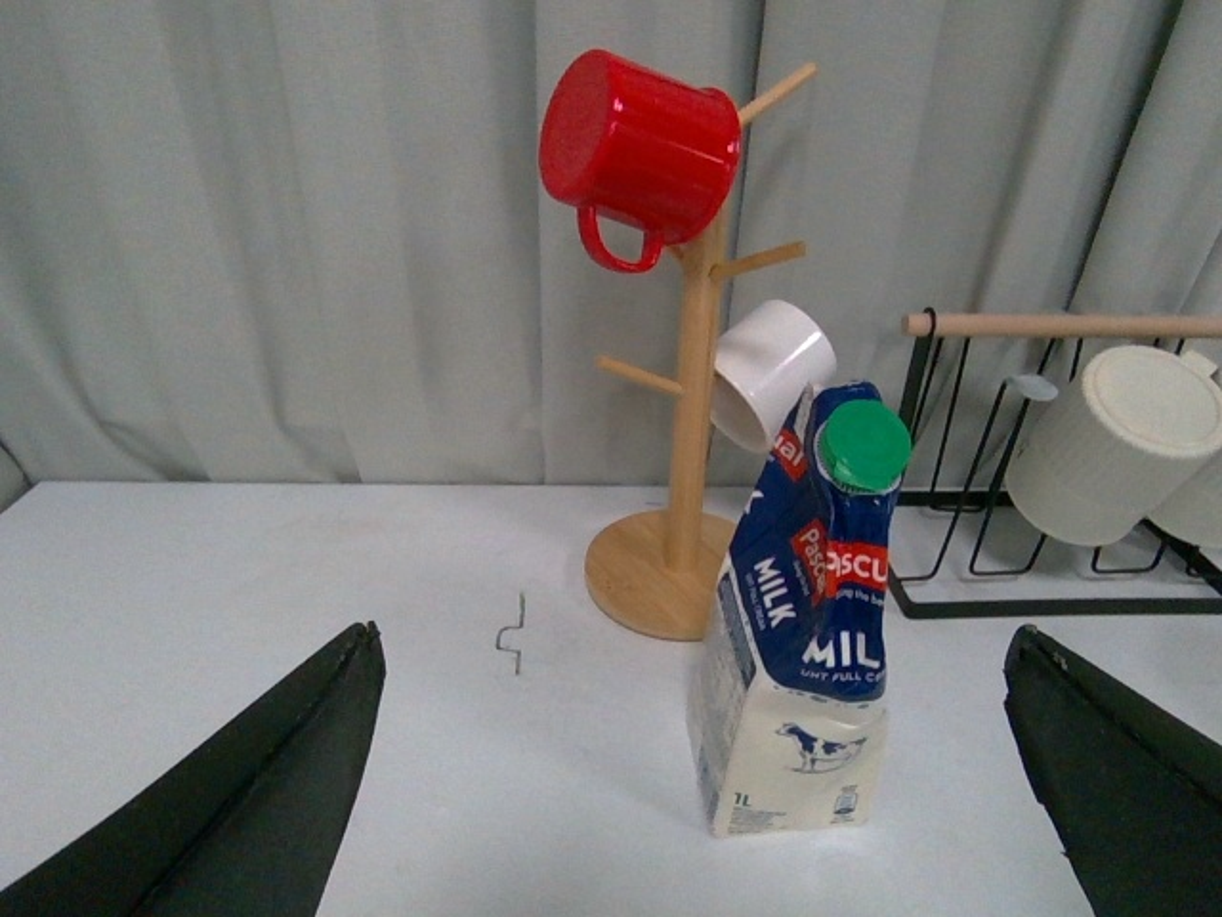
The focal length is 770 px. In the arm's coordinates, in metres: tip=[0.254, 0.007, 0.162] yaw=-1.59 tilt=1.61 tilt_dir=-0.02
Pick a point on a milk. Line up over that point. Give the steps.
Milk: at (802, 669)
Where the gripper would land: below the picture
Gap right in the picture ≈ 0.066 m
Gap up in the picture ≈ 0.128 m
Picture right, in the arm's axes = (cos(yaw), sin(yaw)) = (cos(-1.59), sin(-1.59)) = (-0.019, -1.000)
Picture up, in the arm's axes = (-sin(yaw), cos(yaw)) = (1.000, -0.019)
Move = gap right × picture right + gap up × picture up = 0.066 × (-0.019, -1.000) + 0.128 × (1.000, -0.019) = (0.127, -0.068) m
Goal = tip + move = (0.254, 0.007) + (0.127, -0.068) = (0.381, -0.061) m
Distance to move = √(0.127² + (-0.068)²) = 0.144 m
Lined up already (within 0.02 m)? 0.144 ≥ 0.02, so no
